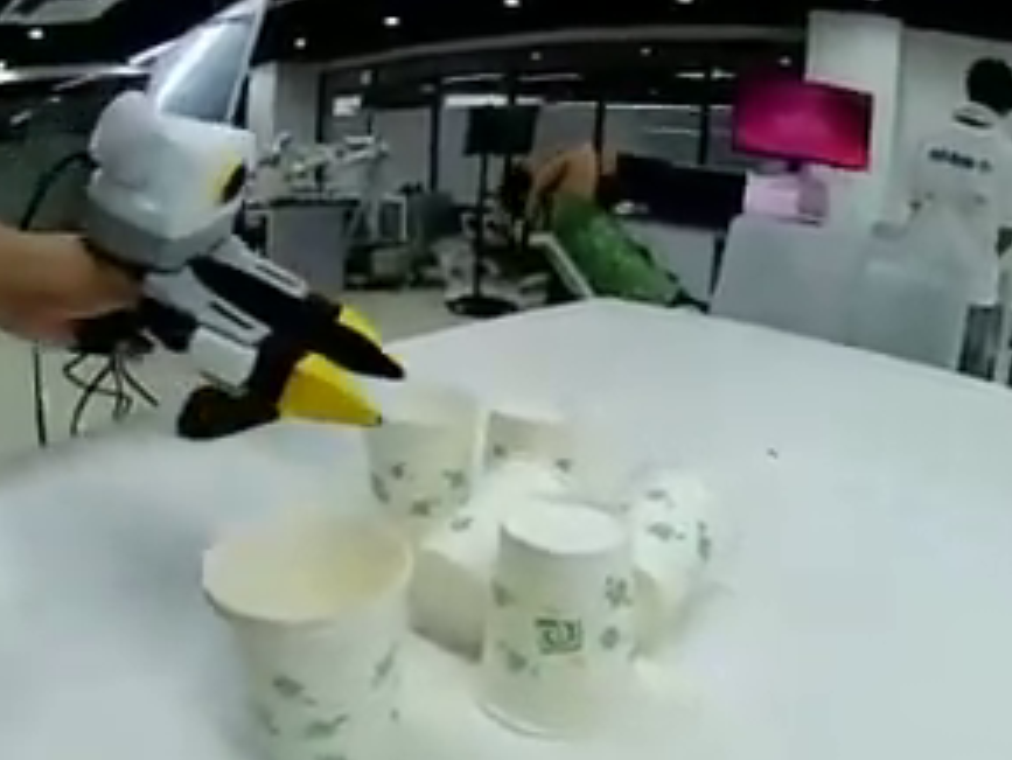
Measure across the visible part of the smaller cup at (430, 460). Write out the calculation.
True size ≈ 5.8 cm
Endpoints: (369, 460), (474, 460)
Size in the image = 474 - 369 = 105 px
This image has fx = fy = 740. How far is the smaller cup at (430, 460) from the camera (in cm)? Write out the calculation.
Distance = focal length × true size / size in the image = 740 × 5.8 / 105 = 40.9 cm
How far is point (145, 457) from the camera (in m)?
0.542
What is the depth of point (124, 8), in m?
3.945
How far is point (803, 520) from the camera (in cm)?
51.5
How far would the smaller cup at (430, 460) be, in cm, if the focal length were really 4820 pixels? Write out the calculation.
Distance = focal length × true size / size in the image = 4820 × 5.8 / 105 = 266.2 cm
